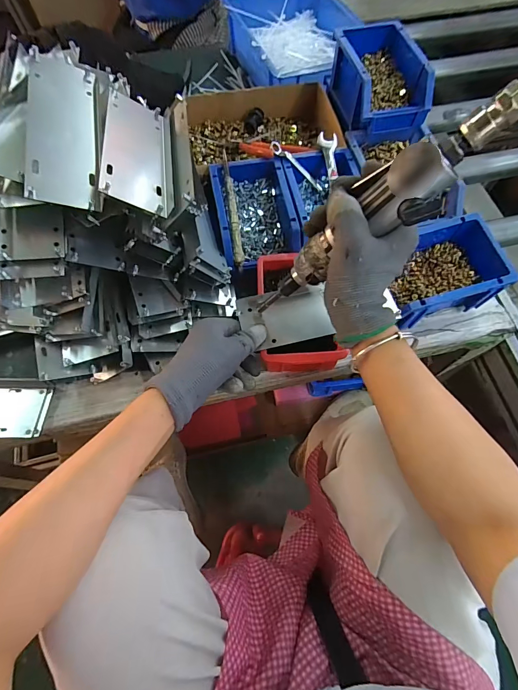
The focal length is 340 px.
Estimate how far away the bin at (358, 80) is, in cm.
50.4
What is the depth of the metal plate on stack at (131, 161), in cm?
35.7
